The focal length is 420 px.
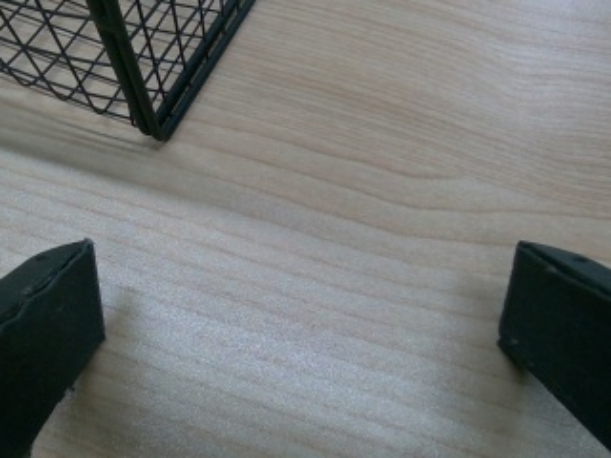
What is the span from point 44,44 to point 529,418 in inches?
6.79

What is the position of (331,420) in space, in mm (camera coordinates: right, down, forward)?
(5, 41, 89)

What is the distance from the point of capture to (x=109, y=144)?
0.379 ft

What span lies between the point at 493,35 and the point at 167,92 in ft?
0.367

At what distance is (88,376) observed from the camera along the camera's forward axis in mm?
88

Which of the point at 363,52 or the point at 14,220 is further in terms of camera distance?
the point at 363,52

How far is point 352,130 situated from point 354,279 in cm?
4.6

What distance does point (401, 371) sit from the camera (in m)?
0.095

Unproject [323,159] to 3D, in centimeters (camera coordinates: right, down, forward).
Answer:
(0.5, -2.0, 11.9)

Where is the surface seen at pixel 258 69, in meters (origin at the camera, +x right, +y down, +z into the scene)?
(-0.015, -0.051, 0.133)

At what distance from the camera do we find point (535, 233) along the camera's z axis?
11.4 cm

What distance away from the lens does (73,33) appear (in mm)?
132

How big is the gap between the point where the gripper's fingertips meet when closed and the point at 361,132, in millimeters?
41

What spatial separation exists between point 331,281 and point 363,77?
7.0cm

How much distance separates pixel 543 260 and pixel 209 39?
113 mm

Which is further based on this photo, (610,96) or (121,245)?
(610,96)

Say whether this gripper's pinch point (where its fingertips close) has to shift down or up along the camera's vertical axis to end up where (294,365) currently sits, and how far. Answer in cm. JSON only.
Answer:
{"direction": "down", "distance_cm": 2.4}

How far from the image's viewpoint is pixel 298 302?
10.0 cm

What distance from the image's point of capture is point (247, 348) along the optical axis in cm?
9.4

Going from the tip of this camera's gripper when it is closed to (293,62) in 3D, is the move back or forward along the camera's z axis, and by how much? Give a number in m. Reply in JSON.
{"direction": "forward", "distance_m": 0.023}

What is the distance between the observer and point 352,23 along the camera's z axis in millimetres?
146

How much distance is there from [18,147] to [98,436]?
3.28 inches

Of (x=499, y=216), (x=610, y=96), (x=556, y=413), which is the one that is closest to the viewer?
(x=556, y=413)

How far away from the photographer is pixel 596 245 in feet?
0.375

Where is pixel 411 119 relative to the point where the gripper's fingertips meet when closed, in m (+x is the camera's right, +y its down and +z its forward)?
(0.034, -0.039, 0.016)

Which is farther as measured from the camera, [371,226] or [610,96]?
[610,96]

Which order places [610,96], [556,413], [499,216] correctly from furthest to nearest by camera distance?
[610,96], [499,216], [556,413]
